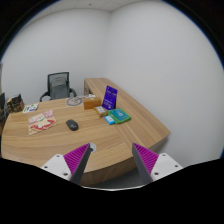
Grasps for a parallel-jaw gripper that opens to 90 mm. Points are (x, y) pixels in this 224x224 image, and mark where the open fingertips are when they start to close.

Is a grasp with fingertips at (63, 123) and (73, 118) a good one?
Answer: No

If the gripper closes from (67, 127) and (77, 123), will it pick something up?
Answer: Yes

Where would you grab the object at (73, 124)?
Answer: [[70, 130], [78, 124]]

